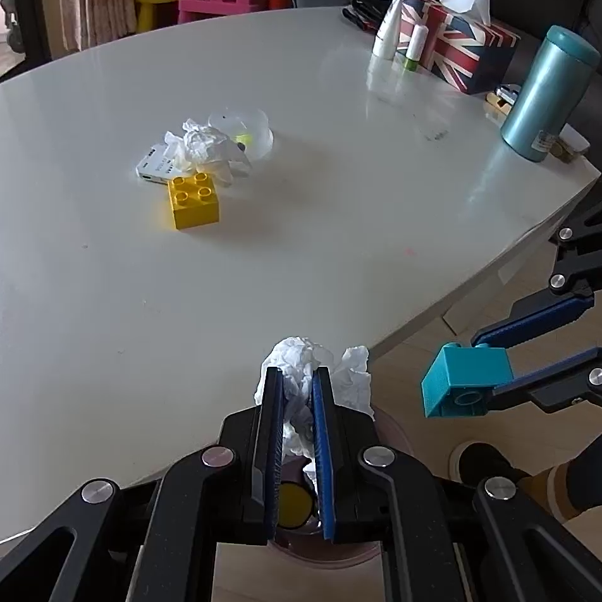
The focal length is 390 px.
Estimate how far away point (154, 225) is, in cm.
25.7
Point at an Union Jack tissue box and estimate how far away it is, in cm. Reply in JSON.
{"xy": [469, 53], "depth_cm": 39.9}
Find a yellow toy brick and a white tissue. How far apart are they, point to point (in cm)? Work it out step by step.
Yellow toy brick: at (191, 195), depth ~ 25.0 cm
White tissue: at (202, 150), depth ~ 26.1 cm
Difference across the image ~ 3.7 cm
Depth difference = 26.1 - 25.0 = 1.1 cm
Total distance = sqrt(difference across the image**2 + depth difference**2) = sqrt(3.7**2 + 1.1**2) = 3.9 cm
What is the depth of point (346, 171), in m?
0.311
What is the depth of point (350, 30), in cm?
51.9
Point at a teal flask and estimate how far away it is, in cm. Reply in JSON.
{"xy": [564, 64], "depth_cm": 27.4}
